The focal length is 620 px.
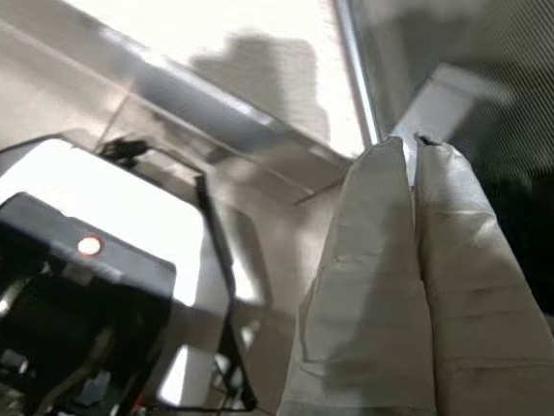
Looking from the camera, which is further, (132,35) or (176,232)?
(176,232)

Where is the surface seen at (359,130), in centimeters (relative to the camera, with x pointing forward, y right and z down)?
(37.7, 5.1, -4.8)

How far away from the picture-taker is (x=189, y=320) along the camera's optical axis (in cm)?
95.0

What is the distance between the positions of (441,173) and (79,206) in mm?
897

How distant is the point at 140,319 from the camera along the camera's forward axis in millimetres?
941

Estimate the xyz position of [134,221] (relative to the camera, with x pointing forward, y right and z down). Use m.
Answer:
(0.965, -0.210, 0.019)

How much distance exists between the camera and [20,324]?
3.025 feet

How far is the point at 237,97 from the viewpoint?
0.373m

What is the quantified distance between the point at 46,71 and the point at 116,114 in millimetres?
144

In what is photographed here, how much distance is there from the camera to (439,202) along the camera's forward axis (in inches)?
3.91

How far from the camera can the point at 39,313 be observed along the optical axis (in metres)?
0.923

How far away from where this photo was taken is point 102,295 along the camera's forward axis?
3.059 feet

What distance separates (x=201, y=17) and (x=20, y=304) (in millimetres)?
680

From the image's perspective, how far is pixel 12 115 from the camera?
1137 millimetres

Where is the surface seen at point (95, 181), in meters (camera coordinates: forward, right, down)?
(0.951, -0.264, -0.040)

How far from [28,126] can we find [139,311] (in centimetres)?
42.2

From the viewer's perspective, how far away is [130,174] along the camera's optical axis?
968 millimetres

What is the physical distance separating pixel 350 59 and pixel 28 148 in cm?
67.5

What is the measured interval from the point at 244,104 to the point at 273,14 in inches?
2.27
